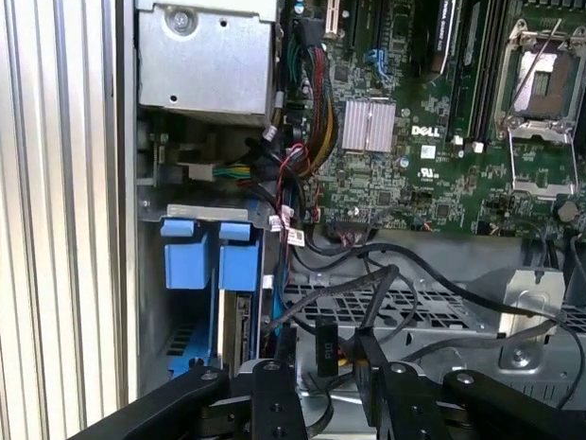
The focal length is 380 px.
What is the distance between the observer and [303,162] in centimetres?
27.7

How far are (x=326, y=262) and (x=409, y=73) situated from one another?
190 mm

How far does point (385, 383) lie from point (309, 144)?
0.658 feet

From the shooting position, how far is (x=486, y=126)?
1.106 feet

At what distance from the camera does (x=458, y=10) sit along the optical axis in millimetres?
257

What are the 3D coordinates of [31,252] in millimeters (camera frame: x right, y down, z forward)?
(-249, 31, 353)

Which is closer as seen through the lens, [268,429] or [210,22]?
[268,429]

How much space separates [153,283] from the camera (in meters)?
0.24

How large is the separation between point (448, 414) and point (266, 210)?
17.9 cm

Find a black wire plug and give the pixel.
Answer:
[324,348]

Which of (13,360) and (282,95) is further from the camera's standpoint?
(13,360)

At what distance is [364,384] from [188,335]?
20.0cm

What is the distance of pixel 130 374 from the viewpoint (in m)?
0.21

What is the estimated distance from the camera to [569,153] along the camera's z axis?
13.96 inches

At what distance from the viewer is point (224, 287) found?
0.21 m

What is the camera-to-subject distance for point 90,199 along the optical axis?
13.73 inches

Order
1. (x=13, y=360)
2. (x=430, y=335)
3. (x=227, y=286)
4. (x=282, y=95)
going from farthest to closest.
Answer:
(x=13, y=360) → (x=282, y=95) → (x=430, y=335) → (x=227, y=286)

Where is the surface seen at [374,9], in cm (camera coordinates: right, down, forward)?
(6.9, -17.8, 31.8)
